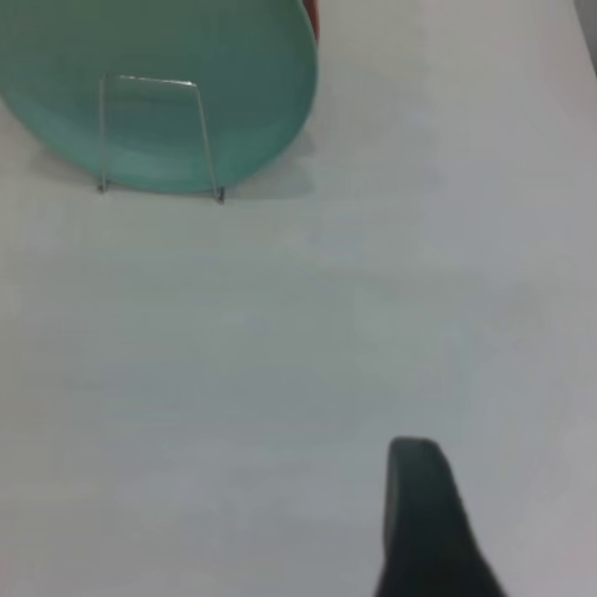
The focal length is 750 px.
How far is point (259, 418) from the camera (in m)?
0.454
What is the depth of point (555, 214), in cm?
54.7
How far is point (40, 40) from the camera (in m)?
0.506
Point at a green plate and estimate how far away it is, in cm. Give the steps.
Pixel: (248, 50)
Opposite edges: (1, 96), (312, 96)
Size in pixels = 312 − 1 = 311 px
Actual size ≈ 21.0 cm
Depth = focal length × actual size / size in pixels = 750 × 21.0 / 311 = 50.6 cm
